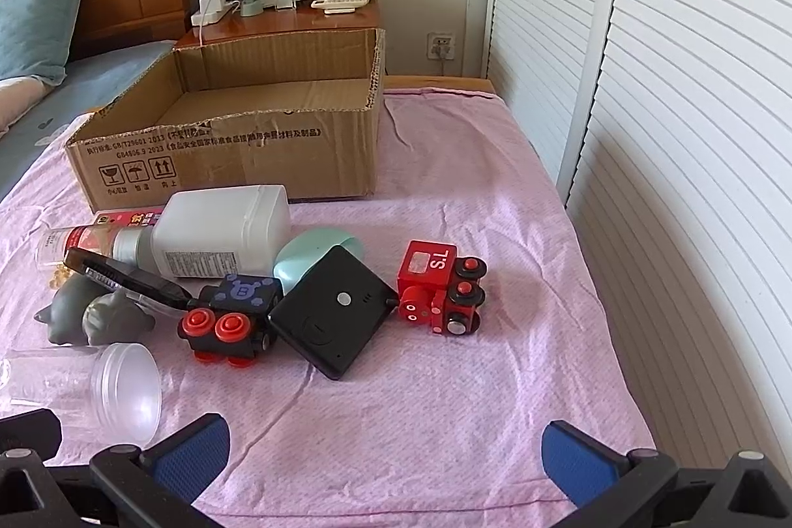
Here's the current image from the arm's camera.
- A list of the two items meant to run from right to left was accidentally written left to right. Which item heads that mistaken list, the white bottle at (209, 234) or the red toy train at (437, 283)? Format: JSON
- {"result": "the white bottle"}
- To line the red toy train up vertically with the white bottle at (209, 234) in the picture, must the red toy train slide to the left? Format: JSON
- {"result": "yes"}
